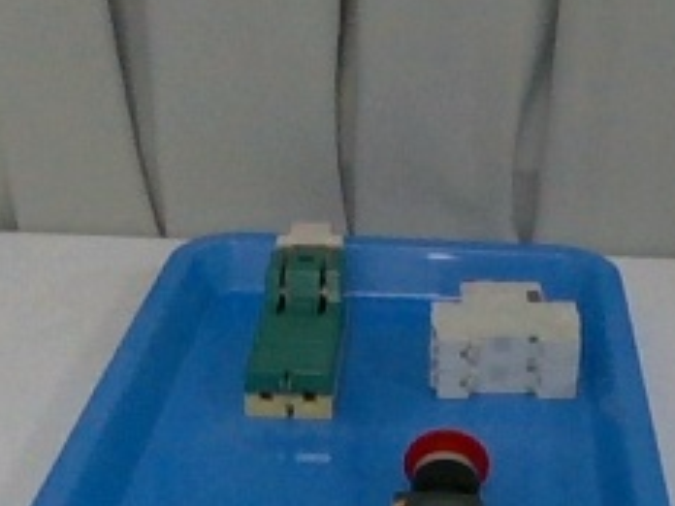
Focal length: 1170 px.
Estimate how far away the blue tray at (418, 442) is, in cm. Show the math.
Physical size ≈ 26.0 cm
Edges: (76, 427), (655, 453)
Size in the image = √((655 − 76)² + (453 − 427)²) = 580 px
Depth = focal length × physical size / size in the image = 1170 × 26.0 / 580 = 52.4 cm
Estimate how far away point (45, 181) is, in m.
0.722
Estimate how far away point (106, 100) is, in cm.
69.0
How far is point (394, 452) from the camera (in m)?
0.566
